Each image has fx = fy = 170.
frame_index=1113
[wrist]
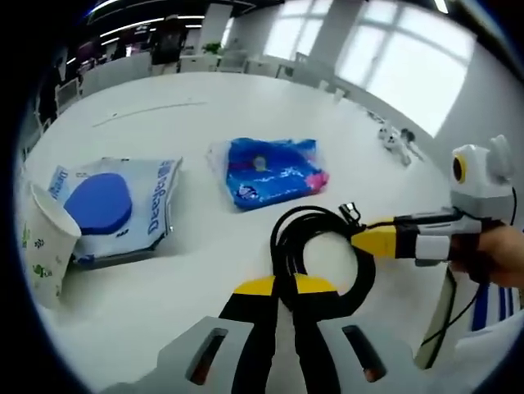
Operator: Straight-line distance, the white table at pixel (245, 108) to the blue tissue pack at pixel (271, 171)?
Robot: The Euclidean distance from the white table at pixel (245, 108) to the blue tissue pack at pixel (271, 171) measures 252 mm.
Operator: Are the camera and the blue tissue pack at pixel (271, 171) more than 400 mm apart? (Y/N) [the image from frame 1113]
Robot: N
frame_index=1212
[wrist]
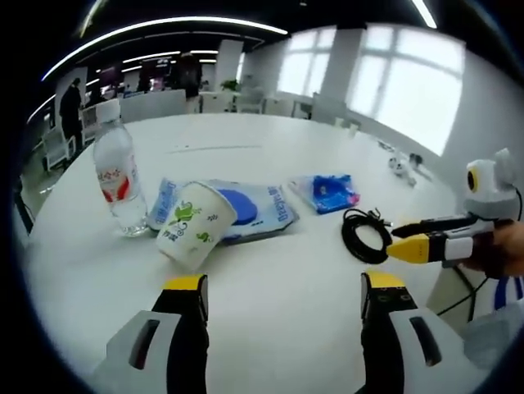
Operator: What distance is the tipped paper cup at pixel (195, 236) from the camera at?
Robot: The estimated depth of the tipped paper cup at pixel (195, 236) from the camera is 150 mm.
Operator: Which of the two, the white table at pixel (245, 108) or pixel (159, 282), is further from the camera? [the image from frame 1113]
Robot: In terms of distance to the camera, between the white table at pixel (245, 108) and pixel (159, 282) the larger belongs to the white table at pixel (245, 108).
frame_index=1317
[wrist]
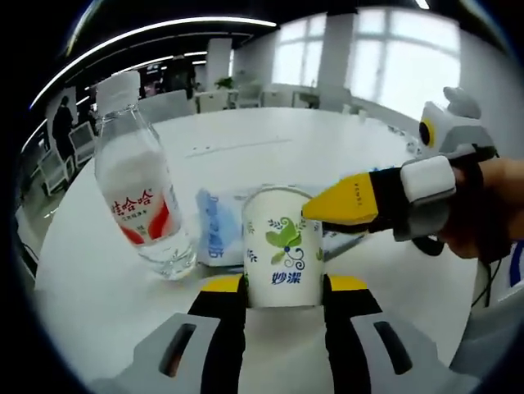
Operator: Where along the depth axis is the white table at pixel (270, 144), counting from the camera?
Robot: The image puts the white table at pixel (270, 144) at a depth of 432 mm.
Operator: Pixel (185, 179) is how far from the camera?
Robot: The distance between the lens and pixel (185, 179) is 278 mm.
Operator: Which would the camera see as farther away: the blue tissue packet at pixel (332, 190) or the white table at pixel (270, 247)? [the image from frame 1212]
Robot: Measured from the camera, the farther of the blue tissue packet at pixel (332, 190) and the white table at pixel (270, 247) is the blue tissue packet.
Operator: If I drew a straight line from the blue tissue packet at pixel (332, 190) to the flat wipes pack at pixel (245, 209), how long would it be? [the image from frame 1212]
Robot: From the blue tissue packet at pixel (332, 190) to the flat wipes pack at pixel (245, 209) it is 191 mm.
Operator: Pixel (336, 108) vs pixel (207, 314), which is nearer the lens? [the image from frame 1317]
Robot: In the comparison between pixel (336, 108) and pixel (207, 314), the closer to the camera is pixel (207, 314).
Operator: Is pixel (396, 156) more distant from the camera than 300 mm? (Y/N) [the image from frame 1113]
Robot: Y
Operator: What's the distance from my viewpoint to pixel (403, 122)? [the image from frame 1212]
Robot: Pixel (403, 122) is at a depth of 1637 mm.
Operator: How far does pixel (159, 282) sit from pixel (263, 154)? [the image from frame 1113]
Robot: Taking depth into account, pixel (263, 154) and pixel (159, 282) are 166 mm apart.
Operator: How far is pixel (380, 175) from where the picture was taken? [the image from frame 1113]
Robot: The depth of pixel (380, 175) is 330 mm.
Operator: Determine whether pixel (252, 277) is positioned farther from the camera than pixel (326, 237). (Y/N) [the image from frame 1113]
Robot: N
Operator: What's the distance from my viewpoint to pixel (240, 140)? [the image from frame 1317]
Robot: Seen from the camera, pixel (240, 140) lies at a depth of 447 mm.
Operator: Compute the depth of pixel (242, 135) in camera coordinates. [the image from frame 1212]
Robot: The image puts pixel (242, 135) at a depth of 583 mm.
